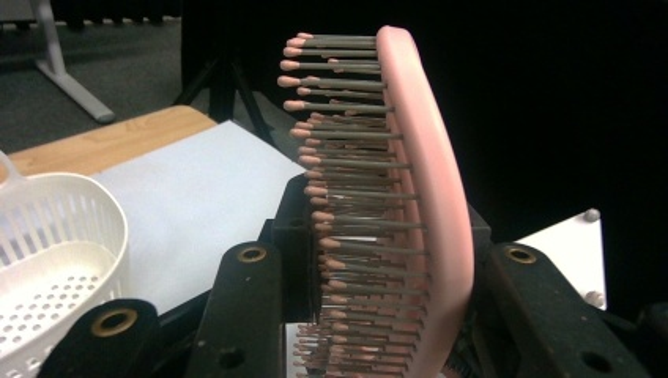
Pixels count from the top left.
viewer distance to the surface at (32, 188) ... 24 cm
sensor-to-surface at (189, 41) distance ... 137 cm
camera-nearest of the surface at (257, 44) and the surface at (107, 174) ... the surface at (107, 174)
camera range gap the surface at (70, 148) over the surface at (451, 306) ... 35 cm
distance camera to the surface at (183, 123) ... 53 cm
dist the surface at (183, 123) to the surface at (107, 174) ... 16 cm
